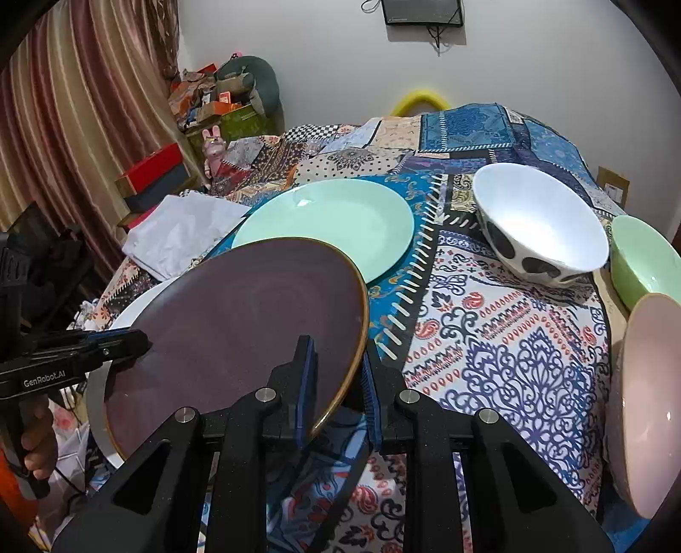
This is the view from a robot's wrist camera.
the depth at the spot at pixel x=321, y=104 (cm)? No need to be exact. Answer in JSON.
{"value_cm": 137}

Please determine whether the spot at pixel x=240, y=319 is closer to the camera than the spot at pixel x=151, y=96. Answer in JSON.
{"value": true}

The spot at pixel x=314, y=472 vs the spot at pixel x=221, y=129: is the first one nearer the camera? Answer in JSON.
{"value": true}

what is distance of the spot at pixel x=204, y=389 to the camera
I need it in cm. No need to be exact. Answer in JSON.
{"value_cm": 13}

